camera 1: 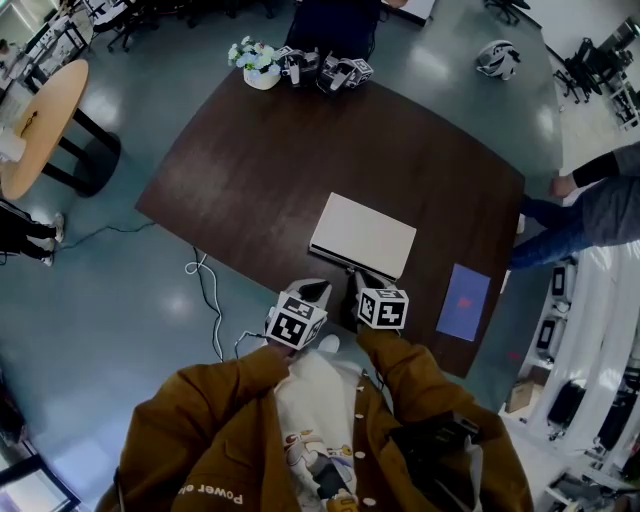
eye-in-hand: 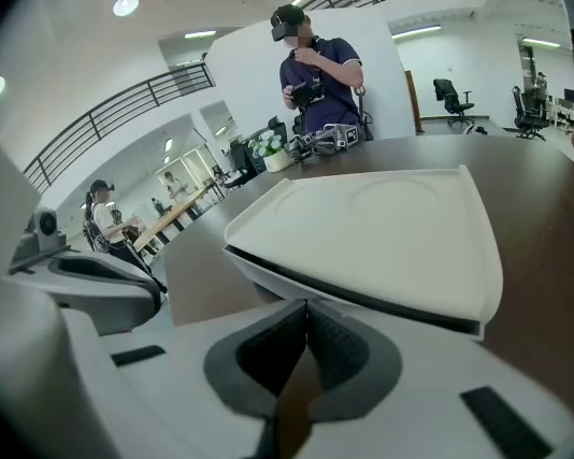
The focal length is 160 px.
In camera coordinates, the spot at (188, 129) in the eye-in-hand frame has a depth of 3.46 m.
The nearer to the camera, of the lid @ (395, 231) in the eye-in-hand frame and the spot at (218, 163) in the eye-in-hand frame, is the lid @ (395, 231) in the eye-in-hand frame.
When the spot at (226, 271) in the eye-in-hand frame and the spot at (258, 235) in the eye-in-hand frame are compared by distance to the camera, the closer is the spot at (258, 235) in the eye-in-hand frame.
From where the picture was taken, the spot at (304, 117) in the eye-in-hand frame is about 0.81 m away.
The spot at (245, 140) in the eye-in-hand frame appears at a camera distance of 2.90 m.
